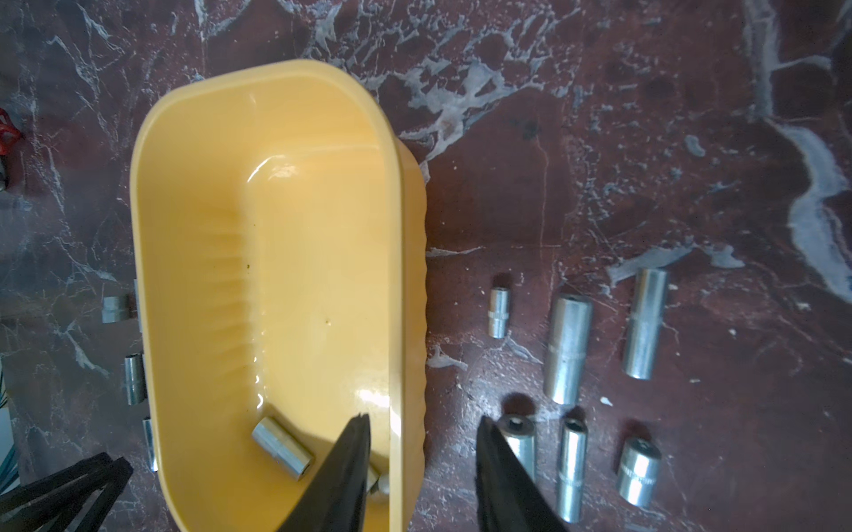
If you stood where the camera is, facing the same way, which way, right or left, would you turn your head to look straight at the short socket at pixel column 640, row 455?
right
A person stands in front of the camera, facing it. Which of their hands, right or left, is farther from the silver socket at pixel column 572, row 307?
right
